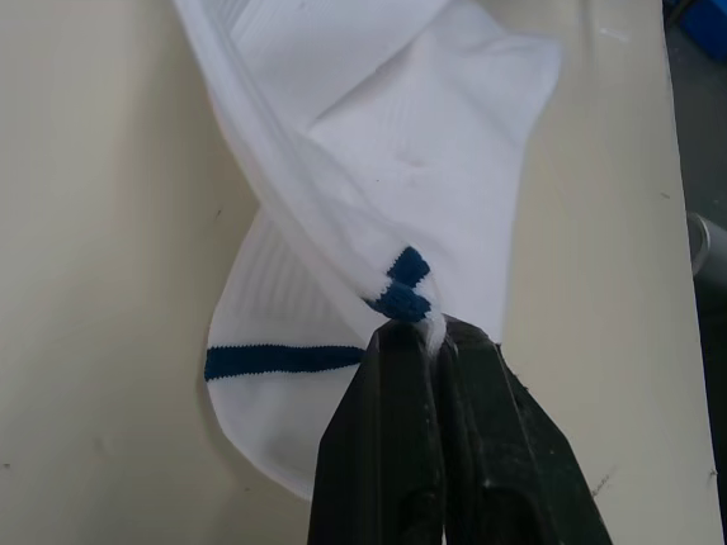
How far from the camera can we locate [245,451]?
115mm

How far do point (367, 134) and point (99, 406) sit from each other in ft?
0.345

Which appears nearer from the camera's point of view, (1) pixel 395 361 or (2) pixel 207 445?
(1) pixel 395 361

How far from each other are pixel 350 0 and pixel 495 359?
0.458 ft

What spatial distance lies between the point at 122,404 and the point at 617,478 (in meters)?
0.131

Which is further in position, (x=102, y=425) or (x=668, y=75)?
(x=668, y=75)

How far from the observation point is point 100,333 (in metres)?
0.124

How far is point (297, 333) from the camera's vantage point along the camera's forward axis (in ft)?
0.403

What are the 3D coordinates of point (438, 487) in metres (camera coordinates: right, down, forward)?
(0.009, 0.025, 0.058)

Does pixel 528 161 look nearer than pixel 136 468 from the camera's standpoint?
No

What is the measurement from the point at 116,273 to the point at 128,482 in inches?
2.06

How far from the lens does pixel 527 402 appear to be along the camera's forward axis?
0.224 ft

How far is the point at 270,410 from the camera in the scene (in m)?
0.117

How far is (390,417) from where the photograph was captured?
2.55 inches

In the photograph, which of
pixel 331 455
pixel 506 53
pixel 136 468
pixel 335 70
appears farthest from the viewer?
pixel 506 53

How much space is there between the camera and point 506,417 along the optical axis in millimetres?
64

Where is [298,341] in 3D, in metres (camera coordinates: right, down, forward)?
(-0.016, 0.017, 0.123)

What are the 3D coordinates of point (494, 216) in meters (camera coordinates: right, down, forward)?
(0.042, -0.018, 0.161)

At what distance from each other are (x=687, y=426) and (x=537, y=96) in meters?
0.131

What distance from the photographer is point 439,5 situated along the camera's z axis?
7.42 inches

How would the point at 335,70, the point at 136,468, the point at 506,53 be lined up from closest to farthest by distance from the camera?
the point at 136,468 → the point at 335,70 → the point at 506,53

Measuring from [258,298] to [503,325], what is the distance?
71 mm

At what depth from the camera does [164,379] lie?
4.76 inches
